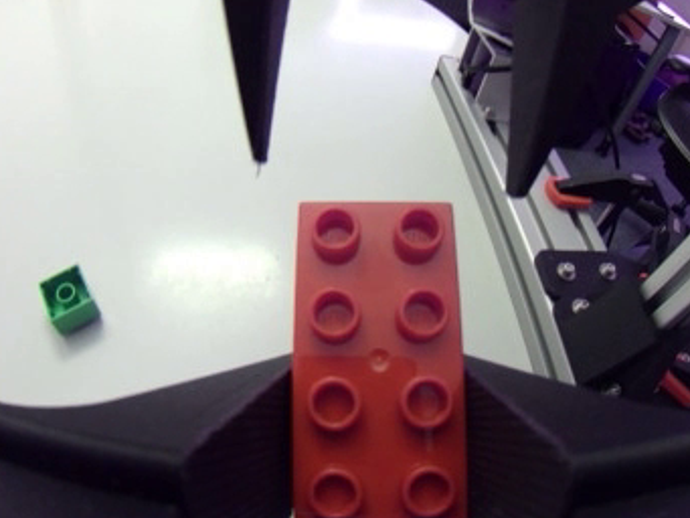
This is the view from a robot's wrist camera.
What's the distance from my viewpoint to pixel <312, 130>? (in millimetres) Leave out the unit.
402
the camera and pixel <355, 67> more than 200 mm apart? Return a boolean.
true
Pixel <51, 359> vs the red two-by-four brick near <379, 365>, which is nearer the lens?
red two-by-four brick near <379, 365>
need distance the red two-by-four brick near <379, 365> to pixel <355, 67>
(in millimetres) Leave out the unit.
465
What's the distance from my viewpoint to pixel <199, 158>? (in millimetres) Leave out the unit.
357
